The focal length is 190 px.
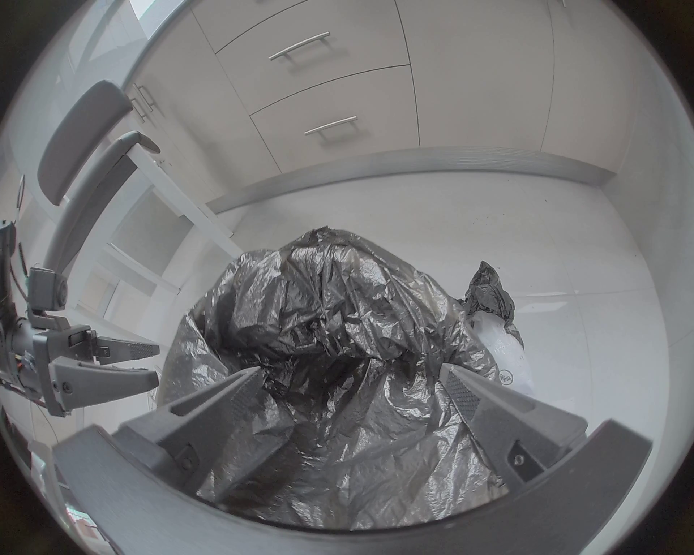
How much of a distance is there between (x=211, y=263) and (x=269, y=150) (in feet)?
1.543

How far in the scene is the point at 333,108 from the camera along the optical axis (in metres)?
0.380

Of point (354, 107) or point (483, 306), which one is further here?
point (354, 107)

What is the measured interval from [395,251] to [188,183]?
3.029ft

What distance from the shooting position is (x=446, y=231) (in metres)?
0.406

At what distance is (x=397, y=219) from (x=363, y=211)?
0.348 feet

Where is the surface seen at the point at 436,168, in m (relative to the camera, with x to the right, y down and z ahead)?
(0.295, -0.361, 0.528)

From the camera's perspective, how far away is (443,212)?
1.434ft

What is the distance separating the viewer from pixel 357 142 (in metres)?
0.459

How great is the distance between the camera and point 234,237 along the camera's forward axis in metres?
0.675

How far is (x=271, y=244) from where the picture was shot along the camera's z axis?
1.866ft

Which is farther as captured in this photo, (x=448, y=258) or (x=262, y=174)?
(x=262, y=174)

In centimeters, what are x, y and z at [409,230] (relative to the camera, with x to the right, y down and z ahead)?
(15.3, -11.8, 43.9)

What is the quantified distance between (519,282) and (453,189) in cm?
32.4

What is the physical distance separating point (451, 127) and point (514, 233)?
12.37 inches

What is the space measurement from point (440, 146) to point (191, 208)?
0.612m

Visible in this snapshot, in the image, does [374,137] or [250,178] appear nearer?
[374,137]

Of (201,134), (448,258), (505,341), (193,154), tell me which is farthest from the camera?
(193,154)

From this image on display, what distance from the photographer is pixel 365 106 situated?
36.6 cm

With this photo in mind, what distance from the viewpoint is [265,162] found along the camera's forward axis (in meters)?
0.543

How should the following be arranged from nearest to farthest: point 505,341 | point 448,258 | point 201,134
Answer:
point 505,341, point 448,258, point 201,134

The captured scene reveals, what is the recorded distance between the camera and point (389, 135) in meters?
0.425

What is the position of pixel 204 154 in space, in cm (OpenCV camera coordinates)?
(-53.1, -46.1, 50.6)
